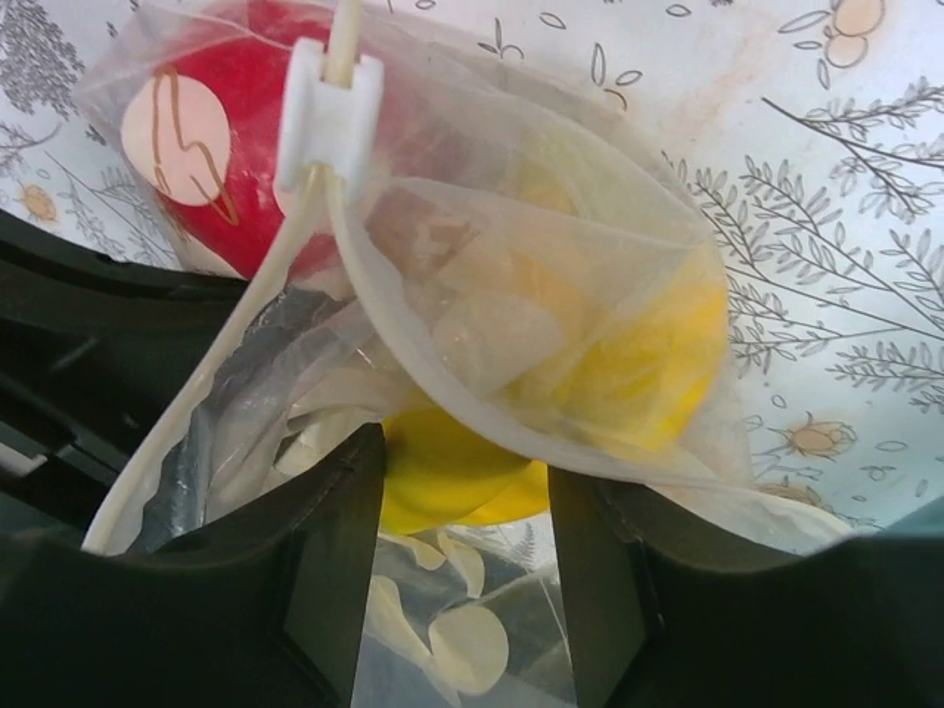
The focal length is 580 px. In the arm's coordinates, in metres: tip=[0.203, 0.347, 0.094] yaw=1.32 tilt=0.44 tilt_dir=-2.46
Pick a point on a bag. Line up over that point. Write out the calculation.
Bag: at (490, 168)
Where the gripper would land: (467, 434)
Gap right in the image ~ -0.016 m (measured in the arm's xy plane; from this camera angle, the point appears right of the landing spot)
Gap up in the image ~ 0.050 m
Image right, in the arm's axes = (cos(yaw), sin(yaw)) = (cos(1.32), sin(1.32)) = (0.248, 0.969)
Image up, in the arm's axes = (-sin(yaw), cos(yaw)) = (-0.969, 0.248)
Move = gap right * image right + gap up * image up = -0.016 * (0.248, 0.969) + 0.050 * (-0.969, 0.248) = (-0.052, -0.003) m
Goal = tip + move = (0.203, 0.347) + (-0.052, -0.003) = (0.151, 0.344) m
Distance to move = sqrt((-0.052)**2 + (-0.003)**2) = 0.052 m
Lined up before the move (within 0.02 m)? 0.052 >= 0.02, so no
